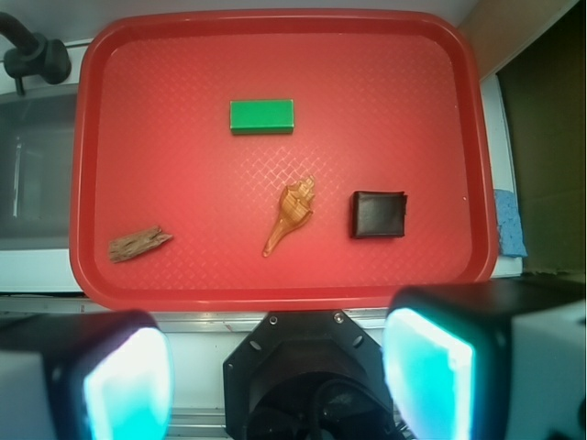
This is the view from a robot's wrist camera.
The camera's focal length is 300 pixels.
### How far into the scene is the smooth tan spiral seashell, counting from the camera? Measure in inches.
10.6 in

### how long is the green rectangular block at x=260, y=116 actually, not in the image
Measure in inches.
2.4 in

### What's the distance from my viewpoint to the red textured plastic tray? Measure in inches.
11.9 in

### What gripper opening do I need for the green rectangular block at x=260, y=116? Measure in inches.
1.3 in

### What's the grasp width for the black square block at x=379, y=213? Measure in inches.
2.0 in

